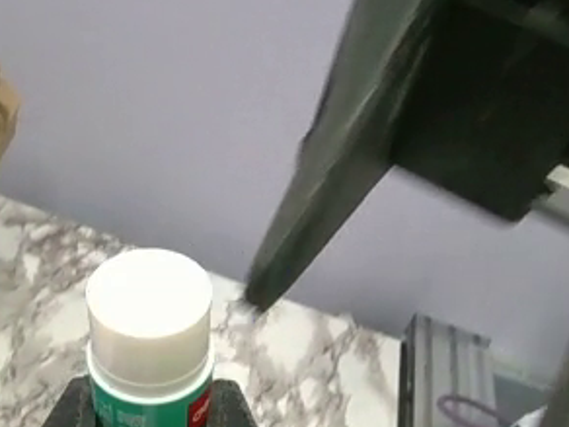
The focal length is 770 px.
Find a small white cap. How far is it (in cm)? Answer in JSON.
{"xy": [147, 297], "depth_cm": 10.7}
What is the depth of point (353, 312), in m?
0.888
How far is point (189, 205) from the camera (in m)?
0.844
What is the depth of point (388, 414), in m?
0.755
